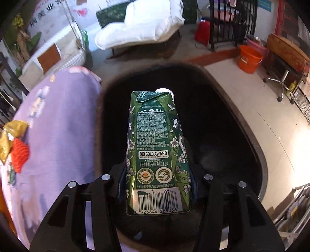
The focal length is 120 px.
Width-wise, the green milk carton at 156,151 comes in at 4.9 centimeters.
Between the open black trash bin at 250,139 and the green milk carton at 156,151, the one closer to the camera is the green milk carton.
The actual distance between the green milk carton at 156,151 and the open black trash bin at 250,139 is close to 12.5 centimeters.
